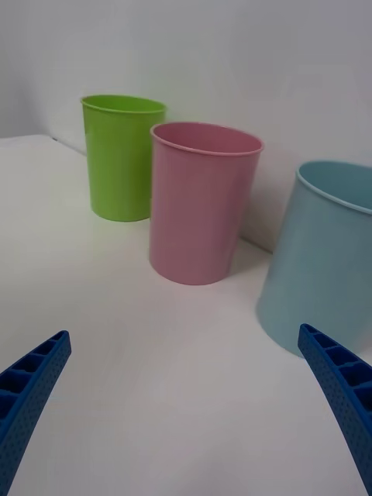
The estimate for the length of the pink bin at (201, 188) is 26 cm.
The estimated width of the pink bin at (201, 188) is 14 cm.
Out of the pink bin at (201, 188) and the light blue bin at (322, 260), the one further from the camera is the pink bin.
